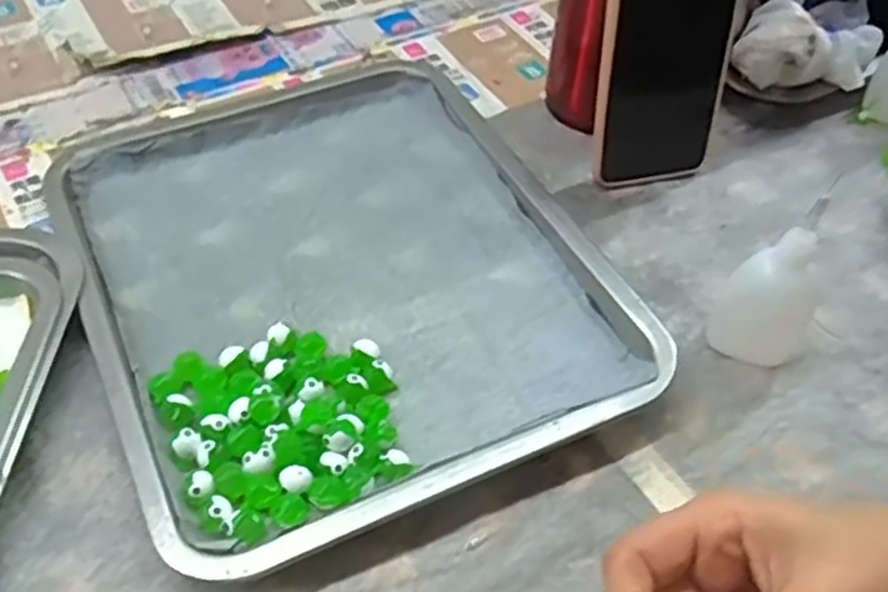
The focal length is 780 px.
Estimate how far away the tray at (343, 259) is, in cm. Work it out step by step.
Edge pixels: (136, 497), (661, 322)
Real span: about 31.2 cm
Span in pixels = sqrt((661 - 136)^2 + (497 - 322)^2) = 553 px
Depth = focal length * real span / span in pixels = 780 * 31.2 / 553 = 44.0 cm
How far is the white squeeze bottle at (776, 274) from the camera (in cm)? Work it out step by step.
Edge pixels: (837, 177), (774, 368)
Real span: about 10.0 cm
Span in pixels = sqrt((837 - 774)^2 + (368 - 177)^2) = 201 px
Depth = focal length * real span / span in pixels = 780 * 10.0 / 201 = 38.8 cm
